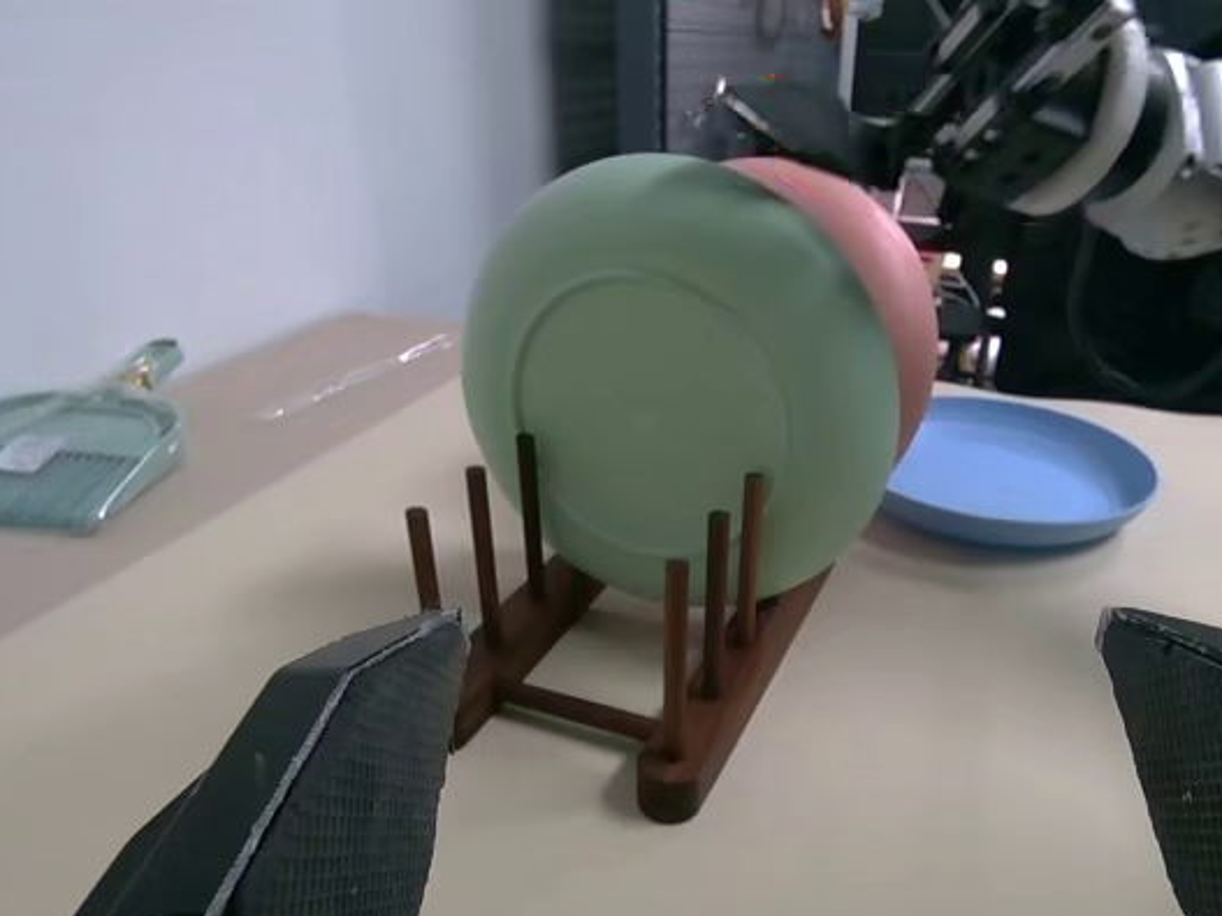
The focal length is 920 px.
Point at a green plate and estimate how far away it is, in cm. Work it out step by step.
Pixel: (671, 330)
Opposite edges: (518, 220), (844, 546)
Apparent span = sqrt((844 - 518)**2 + (546 - 220)**2) = 461 px
Actual span ~ 17.1 cm
Distance = focal length * actual span / apparent span = 920 * 17.1 / 461 = 34.1 cm
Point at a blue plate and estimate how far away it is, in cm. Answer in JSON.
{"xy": [995, 474], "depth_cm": 57.3}
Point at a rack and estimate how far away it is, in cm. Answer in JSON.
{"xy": [687, 743], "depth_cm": 31.8}
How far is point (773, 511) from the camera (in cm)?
34.2
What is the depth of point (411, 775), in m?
0.084
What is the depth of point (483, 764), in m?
0.335
